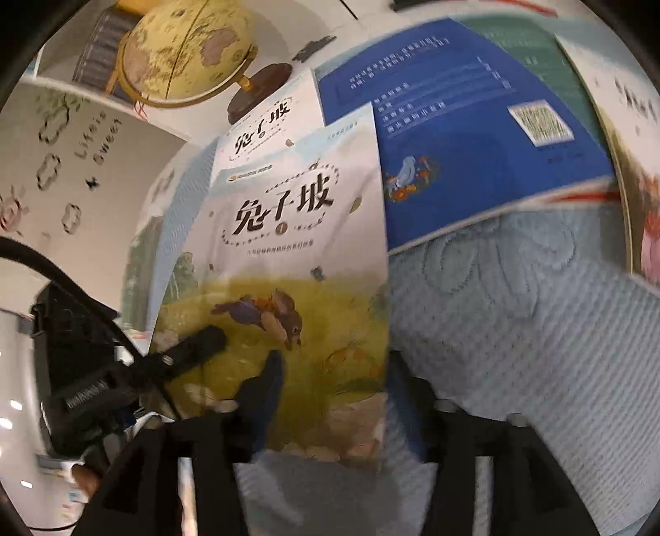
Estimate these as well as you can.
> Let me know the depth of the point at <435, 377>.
11.1 cm
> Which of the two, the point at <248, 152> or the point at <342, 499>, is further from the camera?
the point at <248, 152>
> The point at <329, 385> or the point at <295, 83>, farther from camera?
the point at <295, 83>
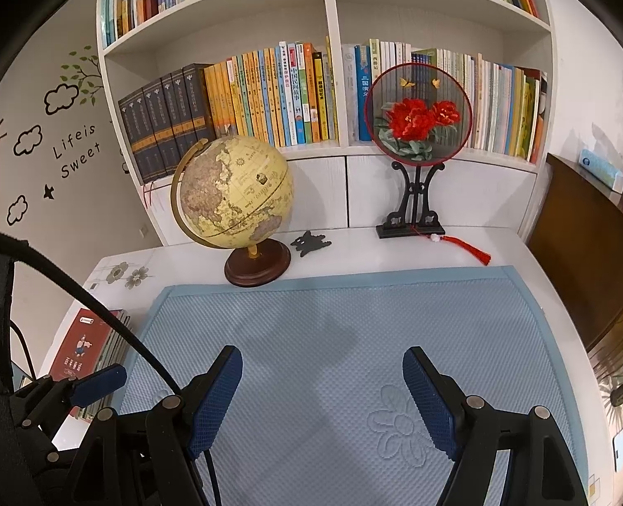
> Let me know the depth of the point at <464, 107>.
36.3 cm
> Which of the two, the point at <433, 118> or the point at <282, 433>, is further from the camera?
the point at <433, 118>
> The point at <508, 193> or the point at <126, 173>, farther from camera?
the point at <126, 173>
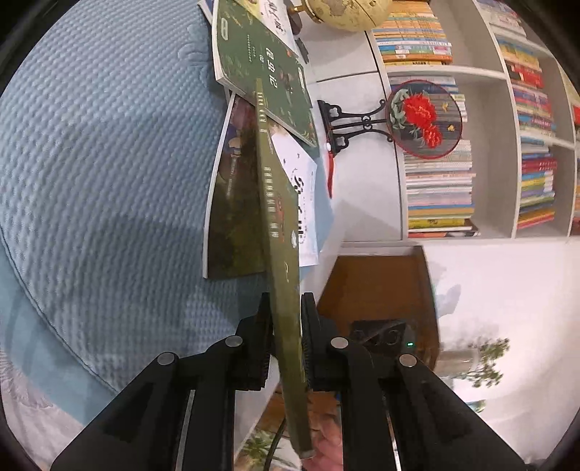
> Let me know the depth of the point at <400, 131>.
43.1 cm
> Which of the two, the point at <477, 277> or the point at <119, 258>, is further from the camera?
the point at <477, 277>
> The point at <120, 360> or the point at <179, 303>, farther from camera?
the point at <179, 303>
